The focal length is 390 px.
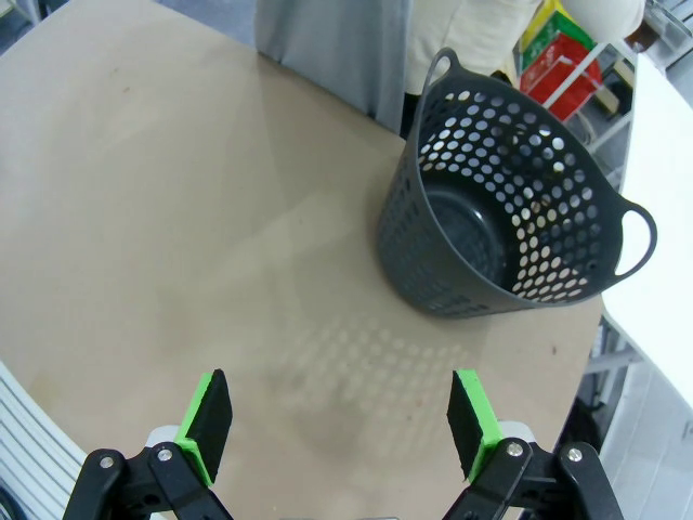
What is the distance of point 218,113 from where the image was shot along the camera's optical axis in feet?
1.66

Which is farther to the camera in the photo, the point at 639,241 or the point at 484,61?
the point at 639,241

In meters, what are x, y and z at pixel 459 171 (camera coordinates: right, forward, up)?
(0.151, 0.500, 0.133)

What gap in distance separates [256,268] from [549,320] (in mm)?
419

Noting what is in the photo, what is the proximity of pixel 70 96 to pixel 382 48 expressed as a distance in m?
0.48

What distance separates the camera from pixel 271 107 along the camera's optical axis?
0.53m

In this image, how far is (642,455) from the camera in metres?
1.13

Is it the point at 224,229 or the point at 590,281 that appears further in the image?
the point at 224,229

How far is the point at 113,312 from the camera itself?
0.40 metres

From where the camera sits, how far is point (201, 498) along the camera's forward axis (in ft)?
0.25

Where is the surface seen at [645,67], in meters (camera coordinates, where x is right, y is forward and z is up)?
(1.064, 0.964, 0.724)

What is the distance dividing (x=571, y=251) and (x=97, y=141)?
0.64 m

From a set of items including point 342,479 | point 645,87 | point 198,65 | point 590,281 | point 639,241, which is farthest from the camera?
point 645,87

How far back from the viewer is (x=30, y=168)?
42.1cm

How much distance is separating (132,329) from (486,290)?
375 mm

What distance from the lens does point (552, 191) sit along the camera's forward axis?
433mm

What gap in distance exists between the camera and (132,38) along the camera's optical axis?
1.704 ft

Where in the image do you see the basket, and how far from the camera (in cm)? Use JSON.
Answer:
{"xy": [433, 260], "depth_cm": 33.6}
